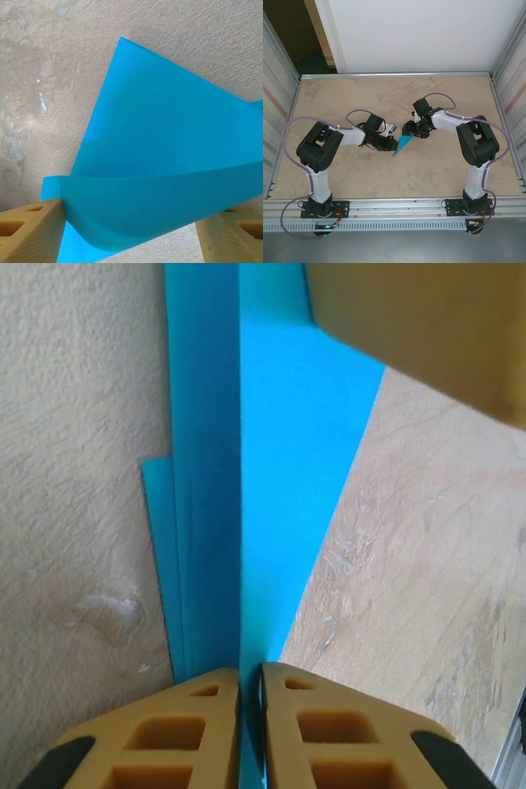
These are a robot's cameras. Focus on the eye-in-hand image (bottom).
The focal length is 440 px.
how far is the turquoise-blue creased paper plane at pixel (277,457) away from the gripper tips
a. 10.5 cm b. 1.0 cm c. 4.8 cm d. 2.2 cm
c. 4.8 cm
